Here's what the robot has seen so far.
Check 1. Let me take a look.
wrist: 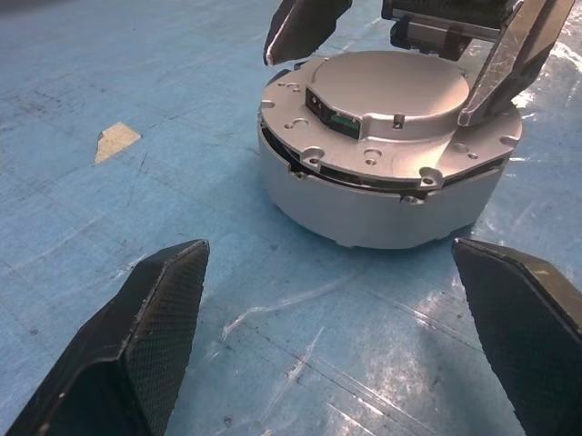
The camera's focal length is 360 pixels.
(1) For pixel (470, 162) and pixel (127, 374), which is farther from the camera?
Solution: Pixel (470, 162).
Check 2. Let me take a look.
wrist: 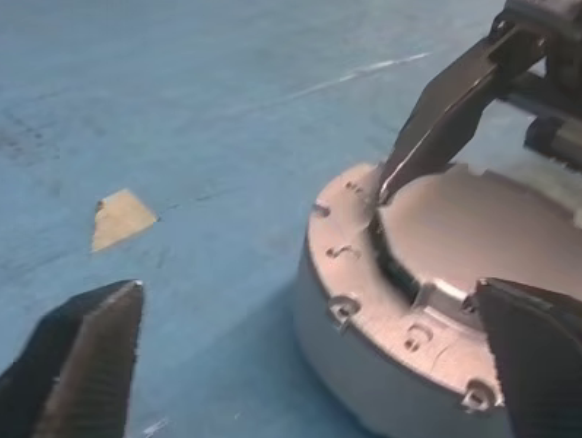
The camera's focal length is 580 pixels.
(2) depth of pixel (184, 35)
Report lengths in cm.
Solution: 36.7 centimeters.
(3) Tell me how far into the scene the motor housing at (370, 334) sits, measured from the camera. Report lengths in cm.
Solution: 13.4 centimeters.
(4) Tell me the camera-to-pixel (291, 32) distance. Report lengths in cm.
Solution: 39.6 centimeters.
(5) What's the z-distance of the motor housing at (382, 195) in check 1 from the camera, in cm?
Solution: 10.4 centimeters.
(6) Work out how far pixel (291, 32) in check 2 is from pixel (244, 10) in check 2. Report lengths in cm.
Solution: 4.7 centimeters.
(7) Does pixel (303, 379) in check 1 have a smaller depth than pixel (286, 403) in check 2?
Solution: Yes.
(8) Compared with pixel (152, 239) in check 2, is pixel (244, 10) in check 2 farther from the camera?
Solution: Yes.
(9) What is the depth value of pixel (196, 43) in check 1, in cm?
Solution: 29.1 centimeters.
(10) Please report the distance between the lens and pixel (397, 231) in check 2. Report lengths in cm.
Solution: 15.6 centimeters.
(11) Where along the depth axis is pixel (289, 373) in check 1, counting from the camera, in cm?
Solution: 10.5 centimeters.
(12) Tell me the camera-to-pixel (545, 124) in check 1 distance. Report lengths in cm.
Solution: 19.5 centimeters.
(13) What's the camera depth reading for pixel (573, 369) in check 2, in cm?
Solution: 7.6 centimeters.
